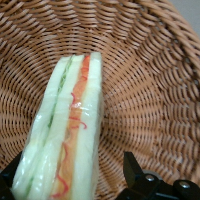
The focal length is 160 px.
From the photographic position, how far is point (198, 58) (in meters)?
0.150

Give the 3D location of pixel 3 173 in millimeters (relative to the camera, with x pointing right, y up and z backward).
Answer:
(-68, -52, -109)

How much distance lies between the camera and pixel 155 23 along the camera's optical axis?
0.506 feet

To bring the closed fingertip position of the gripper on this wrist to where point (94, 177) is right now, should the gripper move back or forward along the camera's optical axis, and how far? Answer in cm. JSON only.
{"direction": "back", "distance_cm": 4.1}

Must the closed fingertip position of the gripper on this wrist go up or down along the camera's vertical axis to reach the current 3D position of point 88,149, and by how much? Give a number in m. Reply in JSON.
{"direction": "up", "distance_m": 0.019}

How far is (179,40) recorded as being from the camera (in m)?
0.151

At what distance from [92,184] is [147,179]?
3.7 centimetres

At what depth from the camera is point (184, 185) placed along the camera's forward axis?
97 millimetres

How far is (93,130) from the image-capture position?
4.90 inches

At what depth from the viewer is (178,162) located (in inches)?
7.14

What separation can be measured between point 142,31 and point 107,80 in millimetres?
64

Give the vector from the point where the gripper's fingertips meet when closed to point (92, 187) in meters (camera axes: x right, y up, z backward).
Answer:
(0.017, -0.007, 0.049)

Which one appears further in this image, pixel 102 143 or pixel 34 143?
pixel 102 143

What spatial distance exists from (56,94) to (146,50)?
4.32 inches

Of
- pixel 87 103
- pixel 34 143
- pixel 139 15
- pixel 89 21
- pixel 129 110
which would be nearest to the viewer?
pixel 34 143

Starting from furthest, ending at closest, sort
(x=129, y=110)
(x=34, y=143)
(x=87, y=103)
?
(x=129, y=110) > (x=87, y=103) > (x=34, y=143)

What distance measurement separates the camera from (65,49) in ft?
0.628

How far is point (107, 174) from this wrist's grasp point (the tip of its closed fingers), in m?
0.072

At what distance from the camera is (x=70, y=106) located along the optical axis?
0.131 metres

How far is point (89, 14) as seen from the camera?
0.559 ft

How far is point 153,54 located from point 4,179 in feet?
0.581

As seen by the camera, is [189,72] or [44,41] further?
[44,41]

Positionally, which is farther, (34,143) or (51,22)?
(51,22)

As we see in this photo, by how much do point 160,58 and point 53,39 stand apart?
123 mm

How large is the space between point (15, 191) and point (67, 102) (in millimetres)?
71

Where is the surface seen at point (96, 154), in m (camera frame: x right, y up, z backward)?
(-0.003, -0.042, -0.124)

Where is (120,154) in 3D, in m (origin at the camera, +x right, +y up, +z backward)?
(0.027, -0.070, -0.207)
